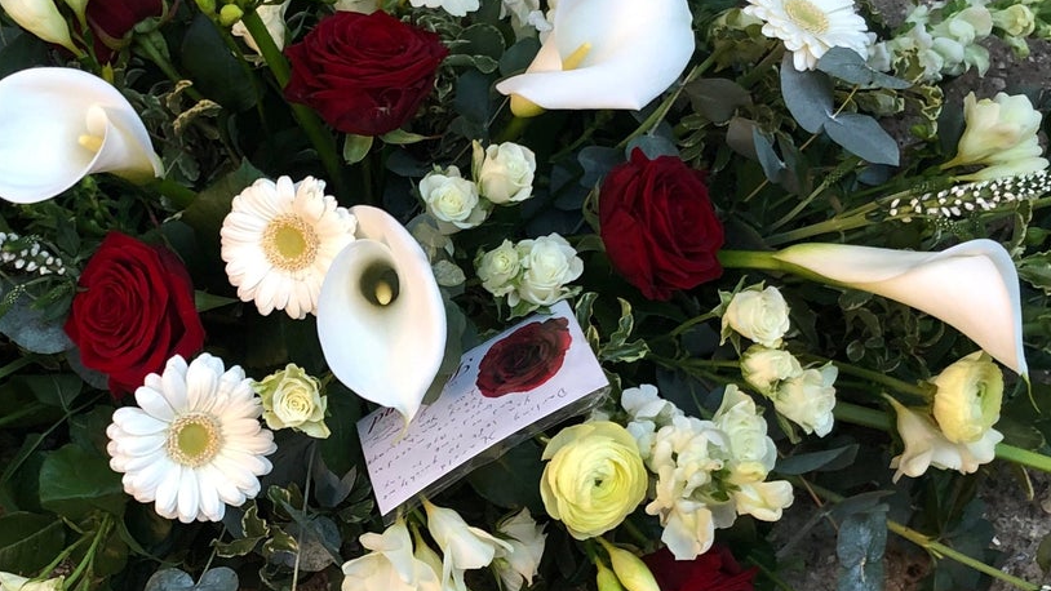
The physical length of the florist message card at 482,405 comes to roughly 101 millimetres.
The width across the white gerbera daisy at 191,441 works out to 62 millimetres.
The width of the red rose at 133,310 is 57 millimetres.
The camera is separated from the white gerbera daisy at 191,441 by 818 millimetres.
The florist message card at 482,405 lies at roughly 845 millimetres from the camera.
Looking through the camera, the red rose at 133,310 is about 806 millimetres away.
